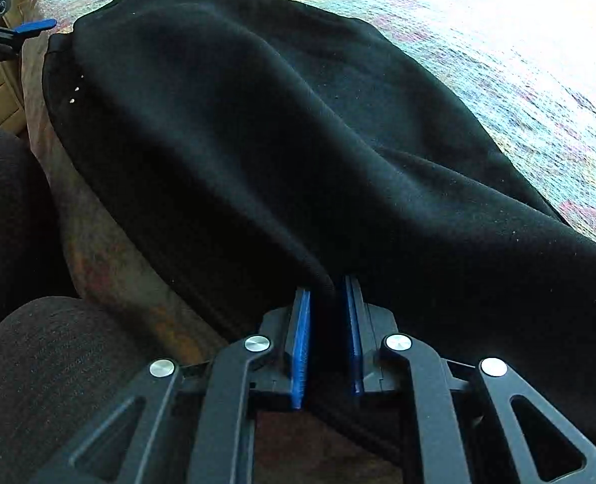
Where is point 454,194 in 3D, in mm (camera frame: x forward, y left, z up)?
(141, -79, 23)

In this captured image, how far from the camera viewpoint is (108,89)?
15.5 centimetres

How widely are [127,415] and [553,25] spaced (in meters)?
1.100

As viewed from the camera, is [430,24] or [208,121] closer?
[208,121]

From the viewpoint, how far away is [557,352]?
0.117 m

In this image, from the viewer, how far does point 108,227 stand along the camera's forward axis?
16.9cm

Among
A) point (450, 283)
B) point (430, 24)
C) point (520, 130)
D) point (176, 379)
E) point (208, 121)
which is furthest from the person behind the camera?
point (430, 24)

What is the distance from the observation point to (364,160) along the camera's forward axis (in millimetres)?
138

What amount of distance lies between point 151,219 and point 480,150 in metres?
0.207

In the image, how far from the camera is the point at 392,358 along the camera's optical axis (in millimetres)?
79

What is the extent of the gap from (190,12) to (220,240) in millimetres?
185

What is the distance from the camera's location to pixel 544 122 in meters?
0.231

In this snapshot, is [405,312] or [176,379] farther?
[405,312]

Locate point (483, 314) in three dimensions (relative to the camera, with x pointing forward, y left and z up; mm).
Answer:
(127, -88, -37)

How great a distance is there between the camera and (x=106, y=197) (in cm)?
16.4

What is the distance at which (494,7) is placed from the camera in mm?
417

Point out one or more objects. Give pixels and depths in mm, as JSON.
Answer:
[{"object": "flowered cover", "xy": [528, 57], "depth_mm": 310}]

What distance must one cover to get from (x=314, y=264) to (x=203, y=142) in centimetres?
8.7
